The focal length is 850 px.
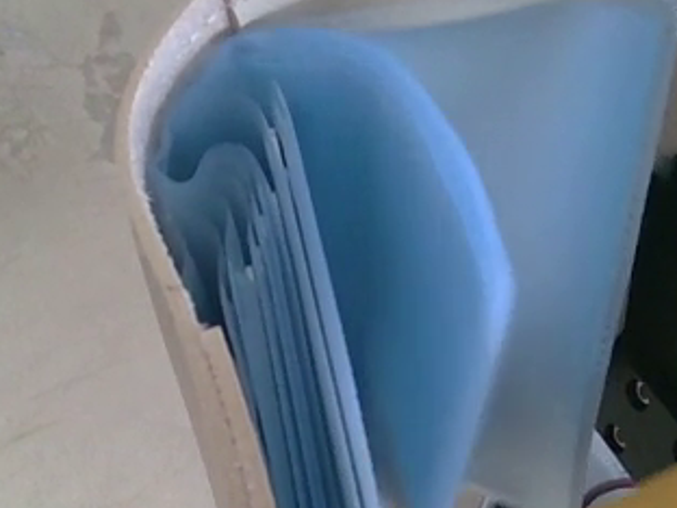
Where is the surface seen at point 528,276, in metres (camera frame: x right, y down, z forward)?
(0.033, 0.004, 0.147)

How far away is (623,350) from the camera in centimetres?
17.1

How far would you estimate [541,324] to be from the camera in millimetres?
152

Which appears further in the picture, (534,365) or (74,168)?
(74,168)

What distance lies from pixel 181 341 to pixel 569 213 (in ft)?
0.295

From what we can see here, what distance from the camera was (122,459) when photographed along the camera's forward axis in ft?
1.218

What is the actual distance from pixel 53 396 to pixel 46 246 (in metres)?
0.078

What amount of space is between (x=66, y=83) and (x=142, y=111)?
41.6 centimetres

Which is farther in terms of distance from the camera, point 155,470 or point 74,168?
point 74,168

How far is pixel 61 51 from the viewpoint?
48.1 centimetres

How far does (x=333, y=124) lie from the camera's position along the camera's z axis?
0.295ft

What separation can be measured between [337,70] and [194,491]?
1.105ft

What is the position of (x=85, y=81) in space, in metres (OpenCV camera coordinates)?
(-0.141, -0.095, 0.482)

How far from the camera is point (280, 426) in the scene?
0.231 feet

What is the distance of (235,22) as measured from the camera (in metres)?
0.094

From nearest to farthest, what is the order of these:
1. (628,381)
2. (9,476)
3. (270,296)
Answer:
(270,296) < (628,381) < (9,476)

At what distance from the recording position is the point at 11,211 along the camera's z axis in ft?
1.303

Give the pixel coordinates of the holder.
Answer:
(502, 229)
